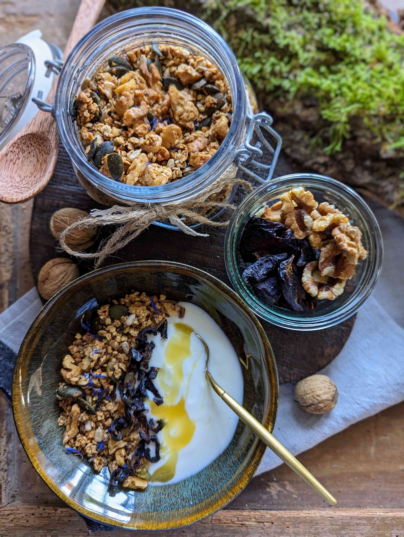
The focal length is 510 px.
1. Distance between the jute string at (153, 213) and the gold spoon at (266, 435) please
Approximately 0.163 metres.
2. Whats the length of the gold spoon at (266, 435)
That's around 0.143 metres.
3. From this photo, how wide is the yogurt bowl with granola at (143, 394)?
Best guess: 0.190 metres.
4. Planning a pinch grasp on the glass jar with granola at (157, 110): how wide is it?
The glass jar with granola at (157, 110): about 0.133 metres.
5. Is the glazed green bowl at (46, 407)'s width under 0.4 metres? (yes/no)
yes
